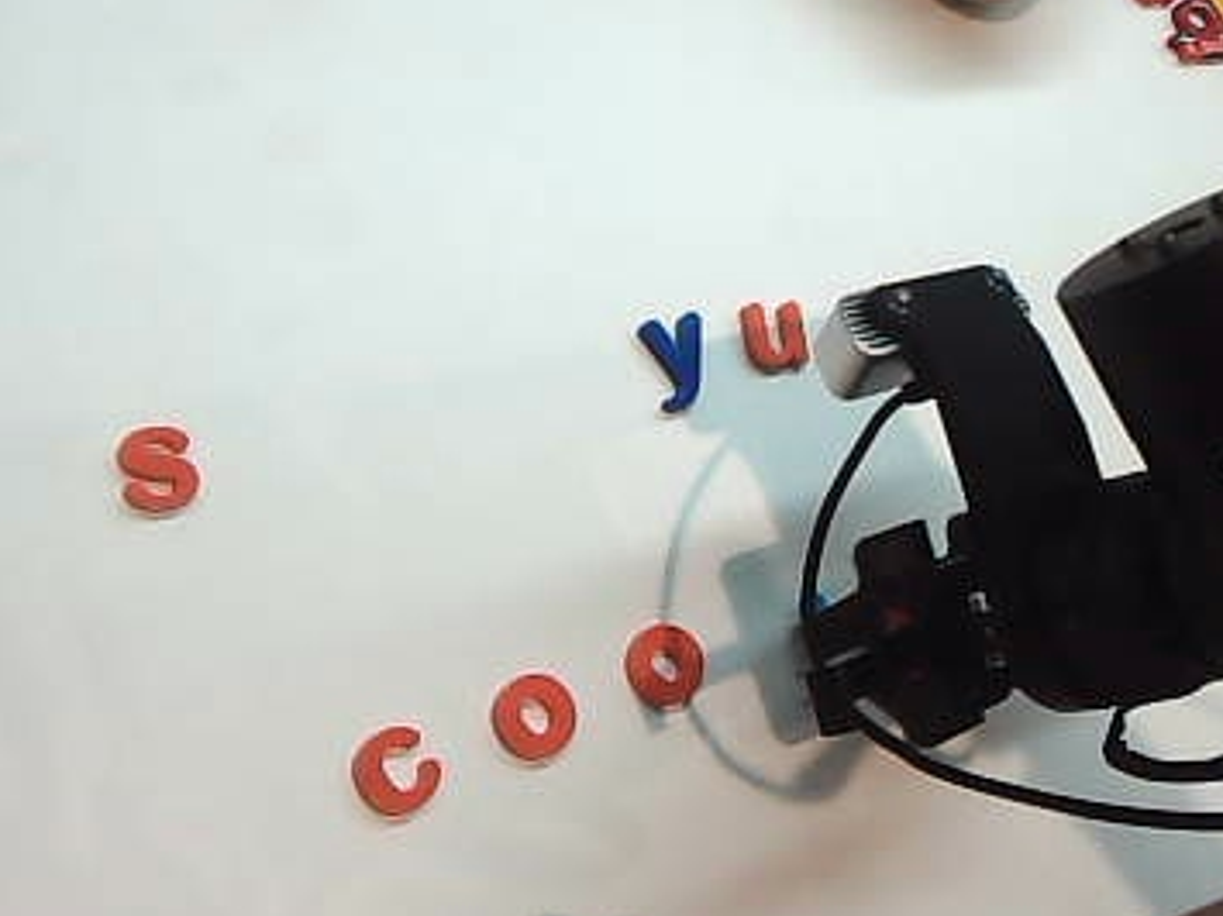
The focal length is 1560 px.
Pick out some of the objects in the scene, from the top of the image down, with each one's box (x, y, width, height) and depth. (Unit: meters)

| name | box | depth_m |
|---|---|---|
| red plastic letter | [741, 300, 69, 72] | 0.546 |
| red plastic letter | [117, 427, 83, 90] | 0.437 |
| red plastic letter | [624, 623, 82, 86] | 0.490 |
| red plastic letter | [489, 672, 86, 92] | 0.461 |
| red plastic letter | [351, 727, 90, 93] | 0.439 |

